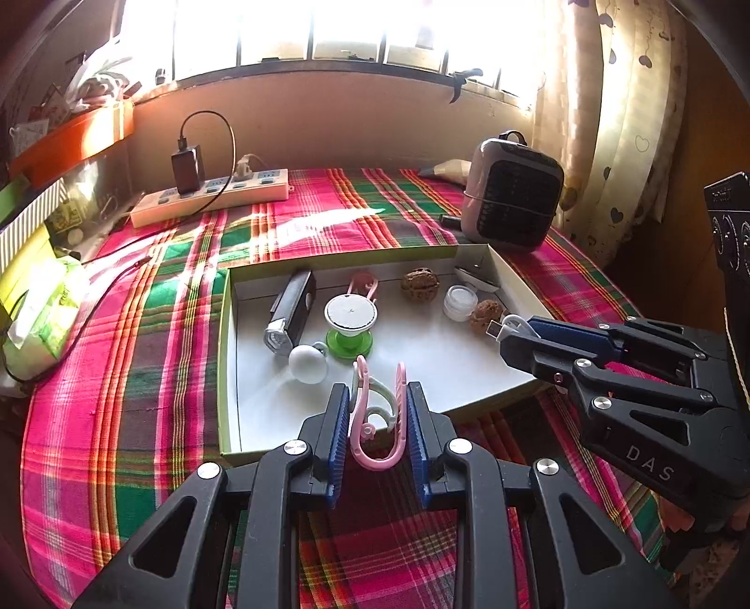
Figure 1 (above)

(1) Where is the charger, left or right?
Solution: Left.
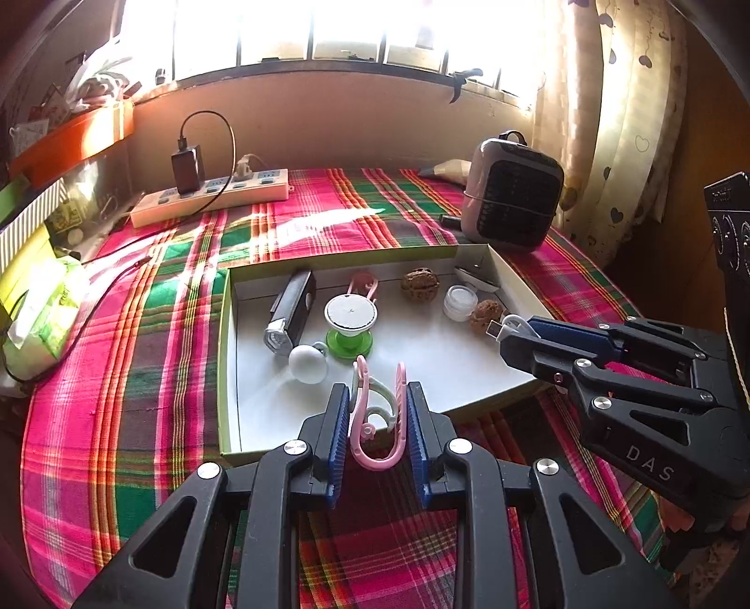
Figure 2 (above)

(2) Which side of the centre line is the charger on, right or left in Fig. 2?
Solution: Left.
